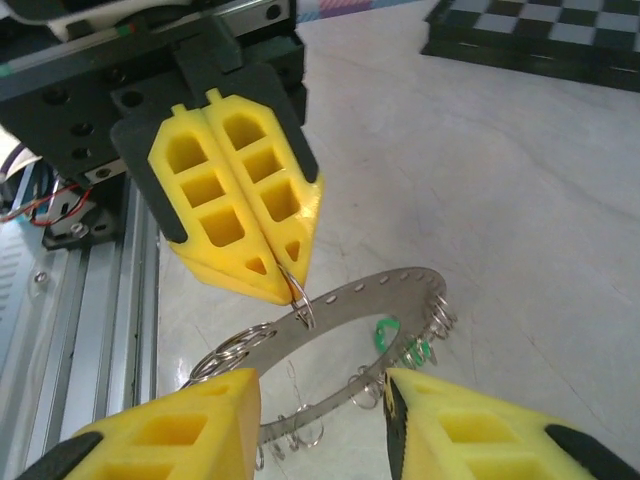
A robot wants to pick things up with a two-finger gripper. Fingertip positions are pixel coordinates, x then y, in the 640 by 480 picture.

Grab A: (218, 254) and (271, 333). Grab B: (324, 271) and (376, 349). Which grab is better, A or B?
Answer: B

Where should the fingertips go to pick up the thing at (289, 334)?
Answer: [[340, 276], [377, 330]]

